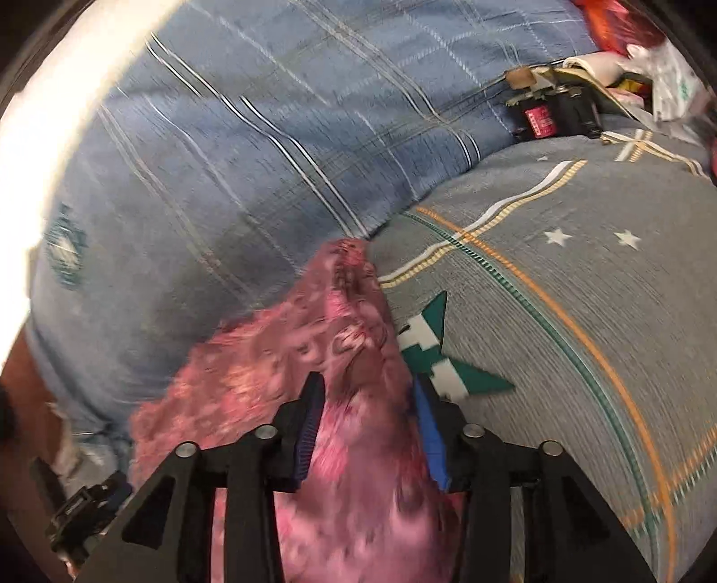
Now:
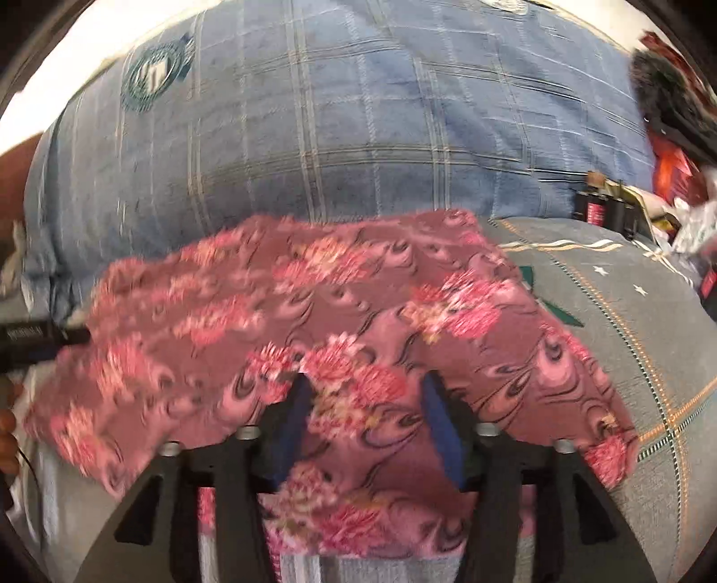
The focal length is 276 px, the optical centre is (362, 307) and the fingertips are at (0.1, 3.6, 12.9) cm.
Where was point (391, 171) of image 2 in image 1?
[281, 225]
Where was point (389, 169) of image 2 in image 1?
[277, 225]
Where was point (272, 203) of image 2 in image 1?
[210, 311]
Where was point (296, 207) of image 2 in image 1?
[229, 302]
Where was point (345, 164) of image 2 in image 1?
[239, 247]
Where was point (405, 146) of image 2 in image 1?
[276, 195]
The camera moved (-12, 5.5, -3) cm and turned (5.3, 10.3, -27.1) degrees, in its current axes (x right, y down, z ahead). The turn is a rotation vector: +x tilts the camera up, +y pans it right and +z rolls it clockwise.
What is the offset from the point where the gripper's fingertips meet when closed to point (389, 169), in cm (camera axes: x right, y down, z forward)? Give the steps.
In image 1: (277, 225)
Lens distortion: small
With the camera's turn undone = (277, 225) rotated by (-5.3, -10.3, 27.1) degrees = (268, 205)
Shift in x = 268 - 389 = -121 px
Pixels from centre = 268 - 362 = -94 px
Depth = (focal length * move right - pixels from centre * move ahead) / shift = (276 * (-12) - (-94) * (-3)) / (-121) = (-3312 - 282) / (-121) = -3594 / (-121) = 29.7 cm
Right of the camera: about 3.1 cm
Down from the camera: about -16.3 cm
From the fingertips = (right, down, depth) - fingertips = (3.1, -16.3, 29.7) - (0.1, 3.6, 12.9) = (3.0, -19.9, 16.8) cm
If I closed now, would that point be between the fingertips? no
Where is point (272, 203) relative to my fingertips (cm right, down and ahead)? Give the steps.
In image 1: (210, 311)
Lens distortion: too large to triangulate
Depth by eye: about 30.2 cm
Right of the camera: about -10.9 cm
Down from the camera: about -12.5 cm
From the fingertips = (right, down, depth) - fingertips = (-10.9, -12.5, 30.2) - (0.1, 3.6, 12.9) = (-11.0, -16.1, 17.3) cm
If I closed now, would that point be between the fingertips? no
